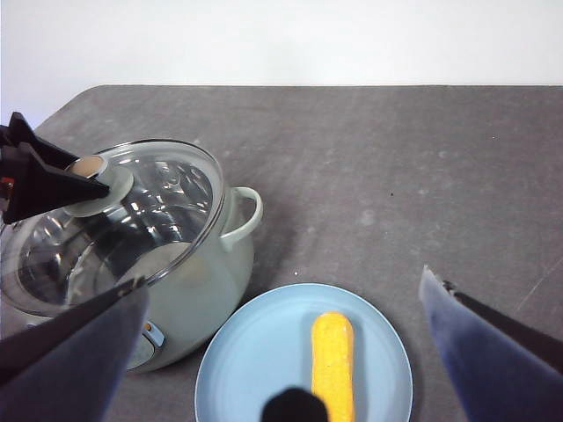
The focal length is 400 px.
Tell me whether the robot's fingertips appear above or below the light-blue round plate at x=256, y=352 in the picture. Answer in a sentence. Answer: The robot's fingertips appear above the light-blue round plate at x=256, y=352 in the picture.
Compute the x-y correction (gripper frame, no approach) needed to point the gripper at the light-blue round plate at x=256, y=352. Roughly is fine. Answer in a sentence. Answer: Move 3 cm left and 21 cm down.
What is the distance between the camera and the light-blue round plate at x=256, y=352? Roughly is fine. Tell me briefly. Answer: Maybe 41 cm.
